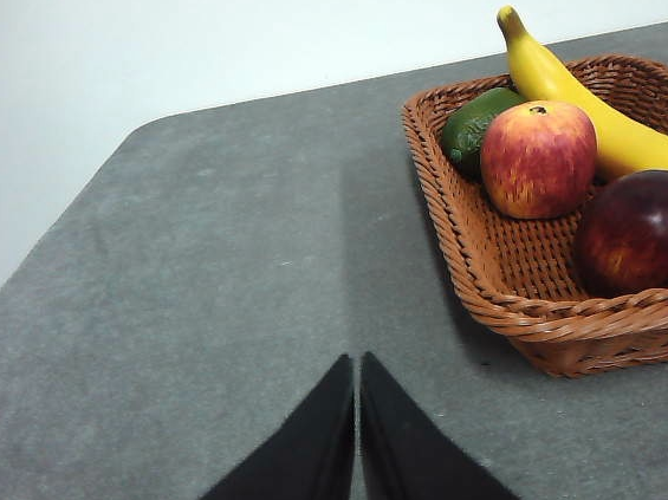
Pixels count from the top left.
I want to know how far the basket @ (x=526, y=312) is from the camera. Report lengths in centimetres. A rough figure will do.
21 cm
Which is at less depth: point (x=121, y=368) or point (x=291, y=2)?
point (x=121, y=368)
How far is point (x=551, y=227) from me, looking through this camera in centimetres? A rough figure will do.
33 cm
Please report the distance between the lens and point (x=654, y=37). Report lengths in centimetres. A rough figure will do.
62 cm
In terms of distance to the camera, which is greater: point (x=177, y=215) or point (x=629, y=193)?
point (x=177, y=215)
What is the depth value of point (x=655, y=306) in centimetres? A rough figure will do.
20 cm
